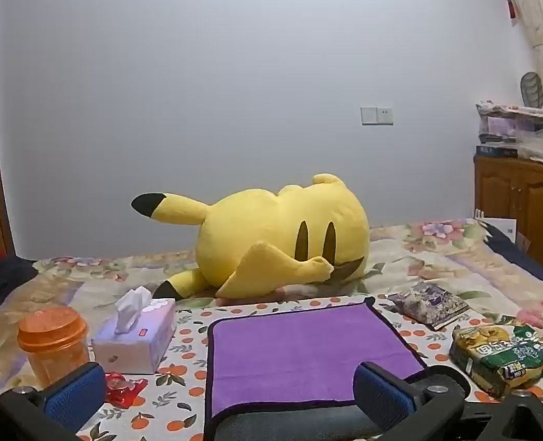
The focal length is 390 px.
How far away does the red wrapper at (125, 388) sit from the point where this was shot, in mm? -> Roughly 428 mm.
Any idea how far the yellow plush at (269, 238) is from the tissue box at (138, 337), in mm? -> Roughly 373 mm.
How far from the camera would you say the purple towel at (301, 358) is, in mm? -> Roughly 514 mm.
Under 720 mm from the camera, the orange cup at (53, 348)? -> Yes.
what is distance of the yellow plush at (269, 238) to the camera
I need it in mm. -> Roughly 788 mm.
Is it the green snack bag at (502, 358) or the purple packet at (428, 303) that's farther from the camera? -> The purple packet.
